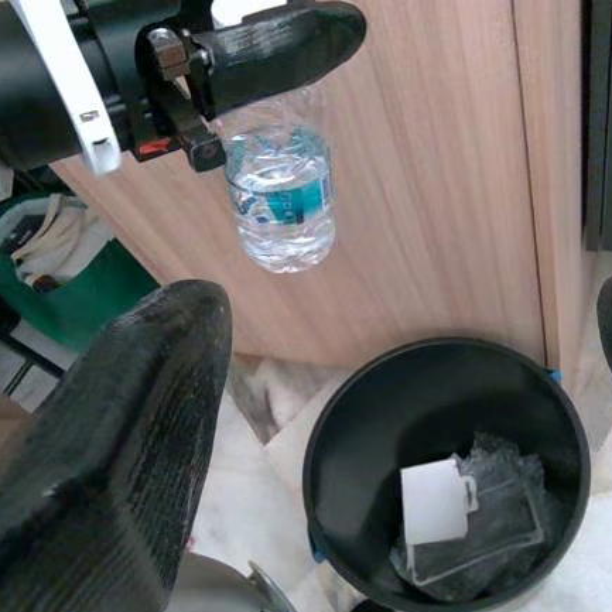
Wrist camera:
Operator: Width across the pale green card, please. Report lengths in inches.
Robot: No pale green card in view.
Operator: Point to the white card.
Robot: (436,499)
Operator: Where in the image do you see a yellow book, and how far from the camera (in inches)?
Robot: Not found.
